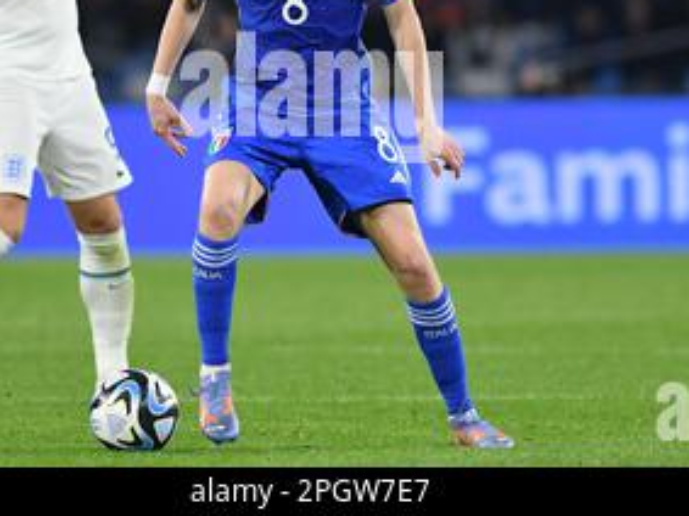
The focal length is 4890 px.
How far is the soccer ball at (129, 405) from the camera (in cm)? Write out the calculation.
Opposite edges: (90, 410), (179, 410)
Actual size ≈ 30.1 cm
Apparent size = 179 − 90 = 89 px
Distance from the camera = focal length × actual size ÷ apparent size = 4890 × 30.1 ÷ 89 = 1653.8 cm
